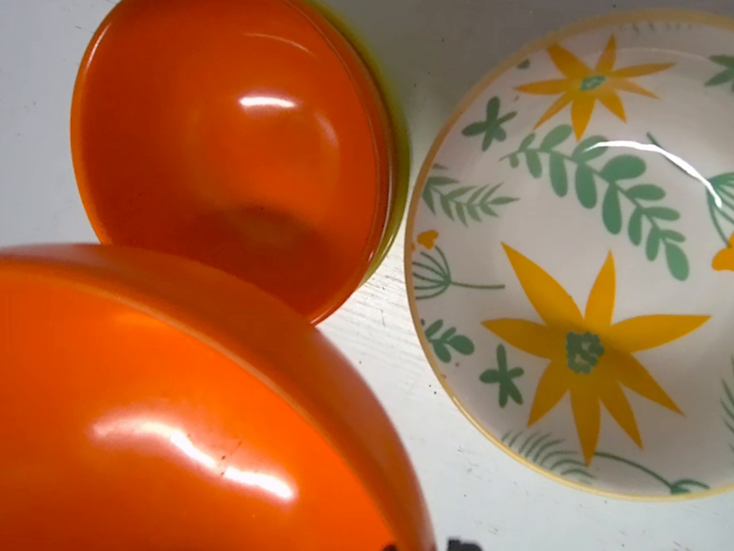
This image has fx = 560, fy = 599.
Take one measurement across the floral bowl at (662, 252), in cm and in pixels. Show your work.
True size ≈ 12.2 cm
Edge pixels: (659, 11), (659, 497)
Apparent size = 497 - 11 = 486 px
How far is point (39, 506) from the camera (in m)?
0.118
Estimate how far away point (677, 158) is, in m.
0.177
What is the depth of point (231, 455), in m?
0.126
